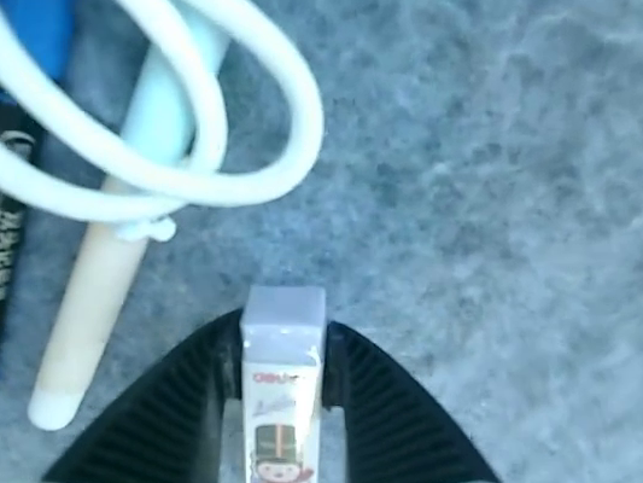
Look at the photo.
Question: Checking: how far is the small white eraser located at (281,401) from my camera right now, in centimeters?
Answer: 11.5 centimeters

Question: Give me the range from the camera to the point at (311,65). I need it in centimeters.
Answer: 10.1 centimeters

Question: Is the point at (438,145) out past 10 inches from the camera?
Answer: no

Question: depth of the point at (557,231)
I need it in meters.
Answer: 0.116 meters

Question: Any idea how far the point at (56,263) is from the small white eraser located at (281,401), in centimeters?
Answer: 6.0 centimeters

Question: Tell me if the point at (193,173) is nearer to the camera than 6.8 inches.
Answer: yes

